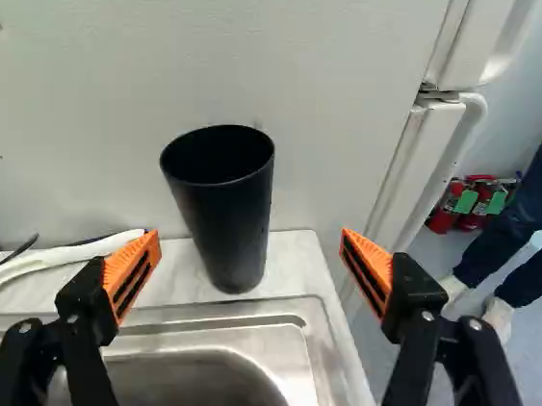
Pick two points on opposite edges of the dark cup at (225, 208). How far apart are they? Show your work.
Actual size ≈ 7.4 cm
Edge pixels: (187, 225), (271, 188)
Size in pixels = √((271 - 187)² + (225 - 188)²) = 92 px
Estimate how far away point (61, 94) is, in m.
0.202
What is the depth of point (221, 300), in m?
0.254
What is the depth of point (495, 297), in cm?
104.6
